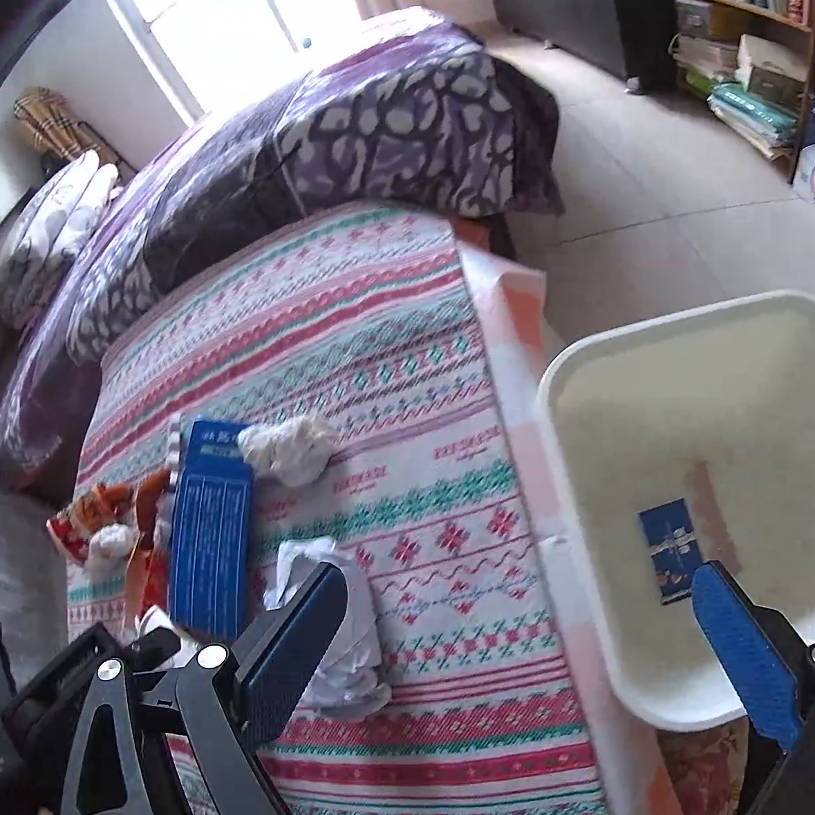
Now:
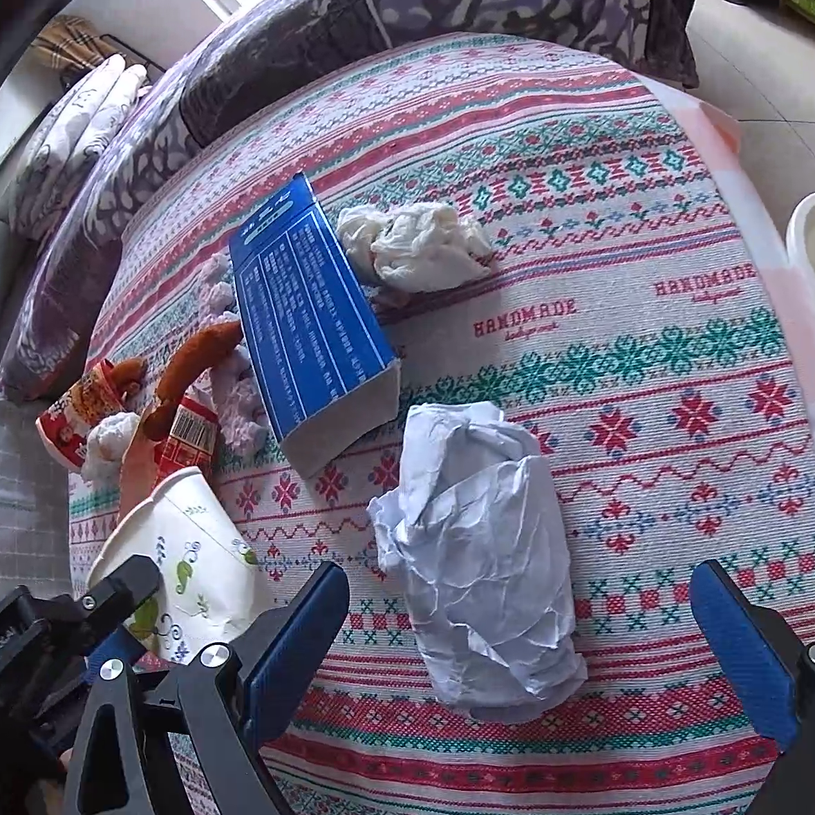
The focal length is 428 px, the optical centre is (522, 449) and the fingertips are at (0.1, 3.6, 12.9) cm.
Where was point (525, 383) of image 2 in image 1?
[357, 523]
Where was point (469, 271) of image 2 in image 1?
[325, 458]
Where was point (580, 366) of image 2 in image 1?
[387, 510]
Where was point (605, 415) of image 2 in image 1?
[400, 540]
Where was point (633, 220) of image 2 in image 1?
[427, 402]
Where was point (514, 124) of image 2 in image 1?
[364, 323]
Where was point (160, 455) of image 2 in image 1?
[149, 562]
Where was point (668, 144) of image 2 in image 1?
[461, 330]
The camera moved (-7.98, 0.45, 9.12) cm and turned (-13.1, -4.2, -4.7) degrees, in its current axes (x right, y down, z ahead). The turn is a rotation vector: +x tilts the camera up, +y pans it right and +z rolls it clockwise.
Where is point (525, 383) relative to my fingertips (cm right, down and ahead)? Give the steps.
In image 1: (357, 523)
Lens distortion: too large to triangulate
Estimated depth ≈ 15.1 cm
Right of the camera = (x − centre x) × depth ÷ focal length = (525 − 522) × 15.1 ÷ 428 = 0.1 cm
Down from the camera = (y − centre y) × depth ÷ focal length = (383 − 449) × 15.1 ÷ 428 = -2.3 cm
Offset = (right, down, depth) − fingertips = (0.1, -2.3, 15.1) − (0.1, 3.6, 12.9) = (0.0, -5.9, 2.2) cm
If I closed now, would that point be between the fingertips? no
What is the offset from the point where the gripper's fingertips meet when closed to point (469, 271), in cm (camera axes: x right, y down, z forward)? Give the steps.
In image 1: (325, 458)
Lens distortion: too large to triangulate
Estimated depth ≈ 15.4 cm
Right of the camera ≈ -2.0 cm
Down from the camera ≈ -6.9 cm
Offset = (right, down, depth) − fingertips = (-2.0, -6.9, 15.4) − (0.1, 3.6, 12.9) = (-2.1, -10.5, 2.5) cm
If I closed now, would that point be between the fingertips? no
